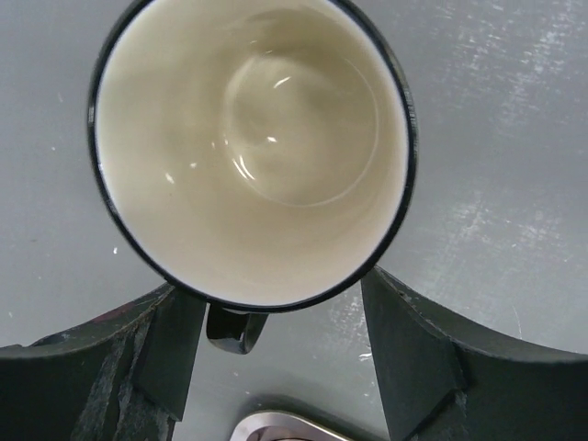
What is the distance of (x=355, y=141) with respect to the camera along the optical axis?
161 mm

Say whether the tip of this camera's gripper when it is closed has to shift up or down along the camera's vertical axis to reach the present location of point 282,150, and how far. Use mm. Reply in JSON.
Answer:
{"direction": "up", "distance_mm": 54}

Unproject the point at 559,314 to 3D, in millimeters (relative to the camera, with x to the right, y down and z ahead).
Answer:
(129, 44, 173)

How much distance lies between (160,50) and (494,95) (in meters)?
0.131

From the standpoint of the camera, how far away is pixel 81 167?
208mm

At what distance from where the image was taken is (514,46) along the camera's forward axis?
0.142 m

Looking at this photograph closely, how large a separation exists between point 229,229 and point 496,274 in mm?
131

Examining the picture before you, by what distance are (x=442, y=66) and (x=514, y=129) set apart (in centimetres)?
4.0

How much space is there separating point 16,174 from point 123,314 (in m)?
0.190

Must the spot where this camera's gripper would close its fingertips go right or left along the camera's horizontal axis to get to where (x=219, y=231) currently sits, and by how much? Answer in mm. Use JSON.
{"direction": "left", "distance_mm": 23}

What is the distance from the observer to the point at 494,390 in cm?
5.5

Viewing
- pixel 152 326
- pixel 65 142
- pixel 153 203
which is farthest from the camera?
pixel 65 142

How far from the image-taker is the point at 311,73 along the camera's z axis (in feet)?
0.506

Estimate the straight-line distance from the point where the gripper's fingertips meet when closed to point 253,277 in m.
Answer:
0.039

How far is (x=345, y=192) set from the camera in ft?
0.544

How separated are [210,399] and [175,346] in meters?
0.166

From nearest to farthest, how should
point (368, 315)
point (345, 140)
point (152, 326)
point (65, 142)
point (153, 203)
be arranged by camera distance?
point (152, 326) → point (153, 203) → point (368, 315) → point (345, 140) → point (65, 142)

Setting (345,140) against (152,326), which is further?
(345,140)

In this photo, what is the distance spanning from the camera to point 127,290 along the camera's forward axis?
231 mm

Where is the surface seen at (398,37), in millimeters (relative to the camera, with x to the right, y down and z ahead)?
(44, -78, 150)

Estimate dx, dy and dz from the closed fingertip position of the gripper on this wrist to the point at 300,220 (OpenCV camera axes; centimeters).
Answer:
(0.7, -2.1, 0.7)

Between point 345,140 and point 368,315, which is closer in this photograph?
point 368,315

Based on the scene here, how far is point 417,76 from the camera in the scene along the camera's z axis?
0.153 meters

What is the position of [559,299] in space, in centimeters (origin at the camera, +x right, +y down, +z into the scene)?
(12.7, 3.7, 17.1)

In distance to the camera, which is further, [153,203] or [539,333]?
[539,333]

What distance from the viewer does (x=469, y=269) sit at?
0.176 meters

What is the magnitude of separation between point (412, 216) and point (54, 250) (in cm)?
22.4
